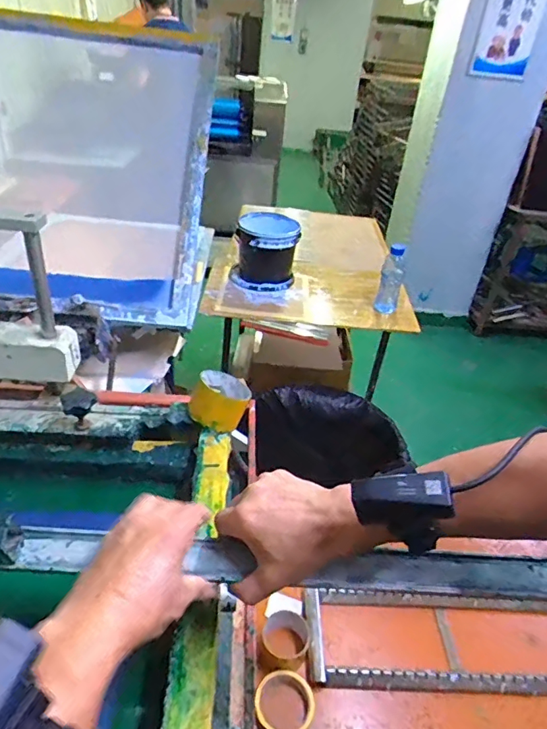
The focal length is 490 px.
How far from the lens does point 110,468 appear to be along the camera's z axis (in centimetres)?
68.2

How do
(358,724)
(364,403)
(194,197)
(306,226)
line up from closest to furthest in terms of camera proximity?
(358,724) < (194,197) < (364,403) < (306,226)

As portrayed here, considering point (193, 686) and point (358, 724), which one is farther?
point (358, 724)

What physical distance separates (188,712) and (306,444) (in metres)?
1.112

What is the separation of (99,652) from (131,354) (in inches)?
51.11

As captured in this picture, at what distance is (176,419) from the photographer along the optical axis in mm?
711

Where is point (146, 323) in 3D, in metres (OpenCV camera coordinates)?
(-0.329, -0.105, 1.276)

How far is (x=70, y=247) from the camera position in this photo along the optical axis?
213.8cm

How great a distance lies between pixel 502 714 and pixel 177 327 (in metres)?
1.035

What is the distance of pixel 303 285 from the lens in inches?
64.52

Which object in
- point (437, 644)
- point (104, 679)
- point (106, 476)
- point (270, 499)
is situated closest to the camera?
point (104, 679)

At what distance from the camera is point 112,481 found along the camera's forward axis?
687mm

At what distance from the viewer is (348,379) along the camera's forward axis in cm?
218.9

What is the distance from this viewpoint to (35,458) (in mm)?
682

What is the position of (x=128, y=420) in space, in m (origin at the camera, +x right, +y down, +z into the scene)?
(-0.212, 0.082, 0.716)

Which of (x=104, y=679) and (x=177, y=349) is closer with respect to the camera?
(x=104, y=679)

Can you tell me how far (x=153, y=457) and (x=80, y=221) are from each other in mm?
1690

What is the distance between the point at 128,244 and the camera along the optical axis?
2.131 m

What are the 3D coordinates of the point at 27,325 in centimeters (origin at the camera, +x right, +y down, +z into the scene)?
(-37.9, -6.0, 75.7)

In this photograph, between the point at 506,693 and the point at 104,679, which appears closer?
the point at 104,679

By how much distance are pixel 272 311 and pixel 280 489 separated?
106.7 centimetres

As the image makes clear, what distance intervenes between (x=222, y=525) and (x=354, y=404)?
3.787 ft

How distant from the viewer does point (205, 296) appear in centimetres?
152.3
